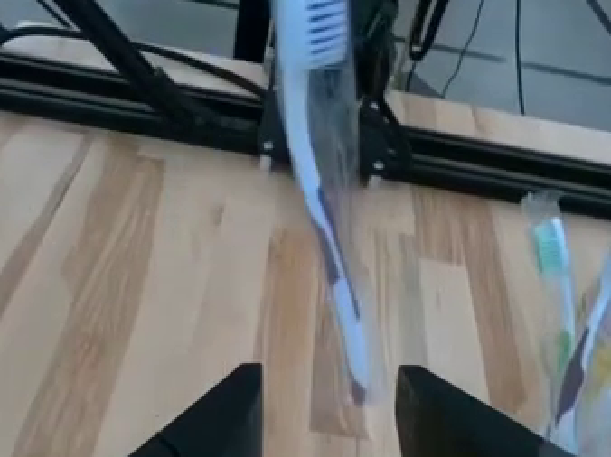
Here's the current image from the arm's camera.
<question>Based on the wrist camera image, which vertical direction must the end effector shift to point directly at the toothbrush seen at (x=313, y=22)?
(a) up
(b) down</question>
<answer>a</answer>
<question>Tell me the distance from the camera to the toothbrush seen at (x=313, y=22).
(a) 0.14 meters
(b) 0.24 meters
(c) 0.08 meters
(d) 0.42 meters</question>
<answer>a</answer>
